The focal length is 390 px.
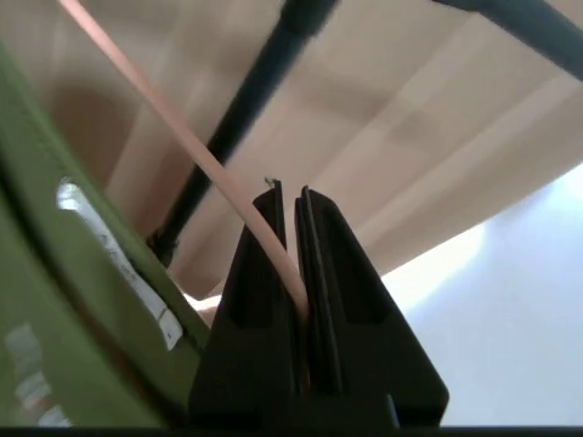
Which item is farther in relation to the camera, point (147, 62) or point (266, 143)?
point (266, 143)

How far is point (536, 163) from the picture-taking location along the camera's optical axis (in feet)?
2.457

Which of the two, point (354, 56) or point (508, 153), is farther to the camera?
point (508, 153)

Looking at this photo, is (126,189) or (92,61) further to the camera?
(126,189)

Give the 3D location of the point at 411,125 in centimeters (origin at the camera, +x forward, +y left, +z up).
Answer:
(65.3, -19.3, 15.1)

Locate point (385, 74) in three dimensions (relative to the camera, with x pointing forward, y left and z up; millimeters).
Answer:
(559, -130, 201)

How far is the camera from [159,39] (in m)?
0.444

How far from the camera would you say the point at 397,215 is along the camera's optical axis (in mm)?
878

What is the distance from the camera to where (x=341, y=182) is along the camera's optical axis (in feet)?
2.519

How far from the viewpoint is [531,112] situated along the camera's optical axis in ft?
2.111

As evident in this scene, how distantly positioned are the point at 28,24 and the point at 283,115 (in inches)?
13.42

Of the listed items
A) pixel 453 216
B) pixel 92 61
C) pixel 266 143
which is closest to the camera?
pixel 92 61

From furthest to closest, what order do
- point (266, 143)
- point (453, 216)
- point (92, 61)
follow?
1. point (453, 216)
2. point (266, 143)
3. point (92, 61)

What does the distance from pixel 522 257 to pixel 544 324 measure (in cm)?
13.1

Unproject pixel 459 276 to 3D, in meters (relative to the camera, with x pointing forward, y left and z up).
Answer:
(0.919, -0.380, -0.132)

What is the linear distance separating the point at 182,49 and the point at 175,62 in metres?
0.022

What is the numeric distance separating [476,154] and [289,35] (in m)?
0.616

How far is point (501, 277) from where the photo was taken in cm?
84.8

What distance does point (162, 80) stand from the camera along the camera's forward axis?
0.497 meters

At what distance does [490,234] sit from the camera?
0.872 m

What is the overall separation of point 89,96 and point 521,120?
2.160 ft

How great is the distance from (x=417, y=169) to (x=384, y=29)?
31.4 centimetres

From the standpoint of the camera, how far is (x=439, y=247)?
967mm
